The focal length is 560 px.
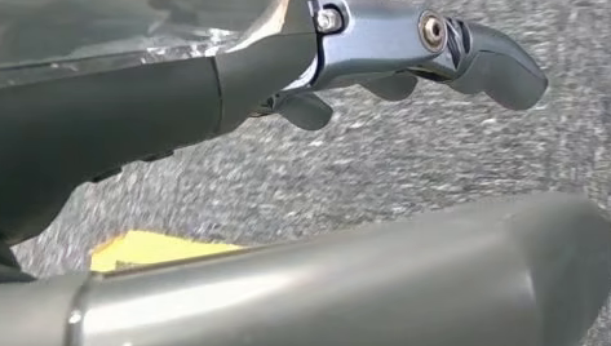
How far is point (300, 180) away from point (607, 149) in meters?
0.32

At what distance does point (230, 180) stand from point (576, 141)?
1.248 ft

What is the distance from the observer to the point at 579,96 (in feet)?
1.73

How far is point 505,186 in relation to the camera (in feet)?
1.77

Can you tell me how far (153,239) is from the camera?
69.4cm

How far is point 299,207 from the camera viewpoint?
0.62m

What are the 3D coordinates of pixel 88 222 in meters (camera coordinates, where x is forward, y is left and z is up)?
(0.724, 0.258, -0.063)

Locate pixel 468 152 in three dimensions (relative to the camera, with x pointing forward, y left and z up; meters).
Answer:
(0.561, -0.168, 0.021)

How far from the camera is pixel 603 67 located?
0.52m

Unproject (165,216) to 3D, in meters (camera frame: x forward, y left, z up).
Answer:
(0.688, 0.160, -0.053)

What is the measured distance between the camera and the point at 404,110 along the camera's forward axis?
596 millimetres

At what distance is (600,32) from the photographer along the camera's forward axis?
531 millimetres

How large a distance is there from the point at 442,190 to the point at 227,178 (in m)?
0.25

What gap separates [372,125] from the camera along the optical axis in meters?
0.61

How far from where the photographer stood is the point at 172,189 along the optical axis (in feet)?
2.27
